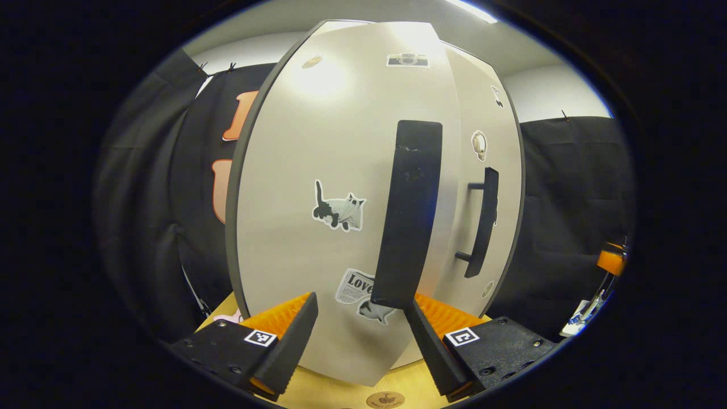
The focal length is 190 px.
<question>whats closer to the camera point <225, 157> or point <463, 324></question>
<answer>Closer: point <463, 324></answer>
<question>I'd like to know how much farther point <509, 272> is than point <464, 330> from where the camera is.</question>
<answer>Something like 396 millimeters.</answer>
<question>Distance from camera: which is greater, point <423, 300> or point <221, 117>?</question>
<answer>I think point <221, 117>.</answer>
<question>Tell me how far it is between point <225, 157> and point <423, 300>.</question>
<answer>They're about 824 millimeters apart.</answer>
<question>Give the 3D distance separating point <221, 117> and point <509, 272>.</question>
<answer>Somewhere around 1402 millimeters.</answer>
